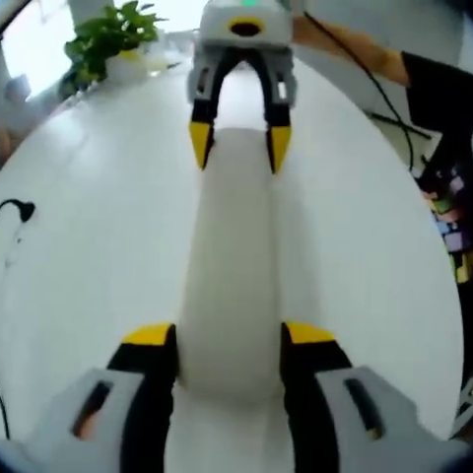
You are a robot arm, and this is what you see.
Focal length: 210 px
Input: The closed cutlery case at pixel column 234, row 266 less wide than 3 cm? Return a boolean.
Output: False
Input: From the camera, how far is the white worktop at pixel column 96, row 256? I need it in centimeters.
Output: 17.2 cm.
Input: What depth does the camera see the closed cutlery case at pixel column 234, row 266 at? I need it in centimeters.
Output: 11.9 cm.
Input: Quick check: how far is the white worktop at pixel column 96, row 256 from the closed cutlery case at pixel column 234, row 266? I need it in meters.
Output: 0.144 m.
